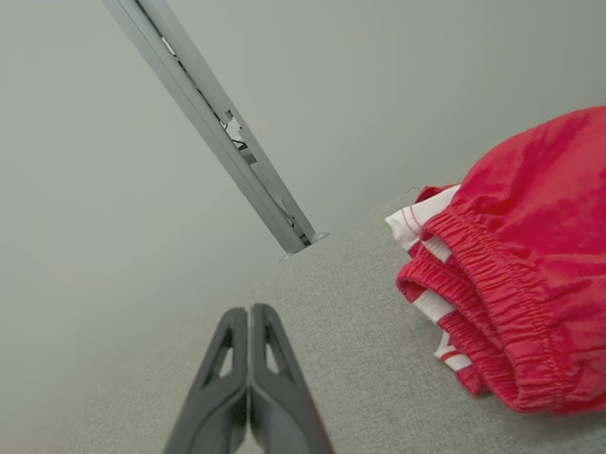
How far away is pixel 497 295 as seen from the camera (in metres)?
0.196

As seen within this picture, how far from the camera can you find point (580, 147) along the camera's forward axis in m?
0.250

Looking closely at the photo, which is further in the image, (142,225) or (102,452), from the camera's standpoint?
(142,225)

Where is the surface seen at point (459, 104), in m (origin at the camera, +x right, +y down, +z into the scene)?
(0.237, -0.186, 0.729)

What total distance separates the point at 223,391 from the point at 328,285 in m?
0.314

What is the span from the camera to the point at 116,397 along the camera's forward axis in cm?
42.1

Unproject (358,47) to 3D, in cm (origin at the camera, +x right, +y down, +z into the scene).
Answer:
(7.7, -26.0, 68.4)

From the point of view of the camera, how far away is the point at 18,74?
2.110ft

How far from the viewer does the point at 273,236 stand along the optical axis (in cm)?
79.0

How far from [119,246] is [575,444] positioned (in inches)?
29.16

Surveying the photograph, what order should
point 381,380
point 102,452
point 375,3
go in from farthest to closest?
point 375,3 → point 102,452 → point 381,380

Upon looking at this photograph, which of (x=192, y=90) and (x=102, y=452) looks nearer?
(x=102, y=452)

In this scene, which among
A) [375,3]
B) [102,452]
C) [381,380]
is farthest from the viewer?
[375,3]

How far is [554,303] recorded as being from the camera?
0.184 m

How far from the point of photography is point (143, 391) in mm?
398

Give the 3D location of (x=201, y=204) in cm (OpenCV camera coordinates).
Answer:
(-17.7, -4.0, 75.2)

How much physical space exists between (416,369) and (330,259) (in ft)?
0.603

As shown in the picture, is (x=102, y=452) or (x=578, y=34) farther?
(x=578, y=34)

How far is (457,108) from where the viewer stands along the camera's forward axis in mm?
731

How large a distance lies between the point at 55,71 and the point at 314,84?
397mm

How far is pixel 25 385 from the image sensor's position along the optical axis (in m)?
0.879

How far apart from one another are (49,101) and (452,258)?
2.210 feet
